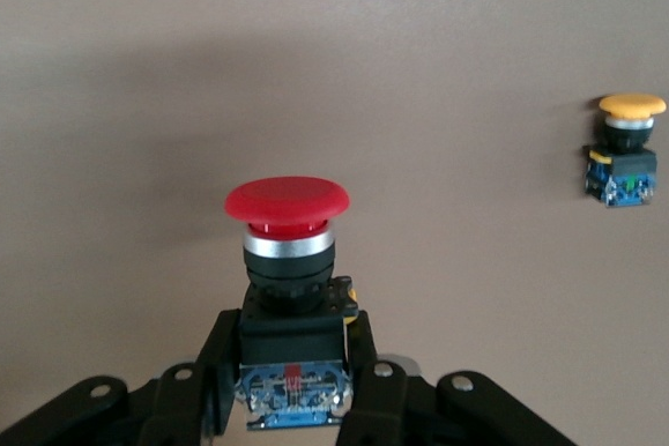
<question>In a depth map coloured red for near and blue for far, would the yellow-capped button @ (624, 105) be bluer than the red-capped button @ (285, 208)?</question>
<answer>yes</answer>
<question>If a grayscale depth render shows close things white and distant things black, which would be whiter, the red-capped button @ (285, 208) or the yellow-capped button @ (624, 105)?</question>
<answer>the red-capped button</answer>
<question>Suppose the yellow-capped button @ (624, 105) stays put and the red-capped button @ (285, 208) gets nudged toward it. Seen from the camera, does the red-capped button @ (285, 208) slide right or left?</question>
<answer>right</answer>
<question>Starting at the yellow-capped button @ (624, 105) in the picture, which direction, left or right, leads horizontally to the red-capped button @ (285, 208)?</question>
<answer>left</answer>
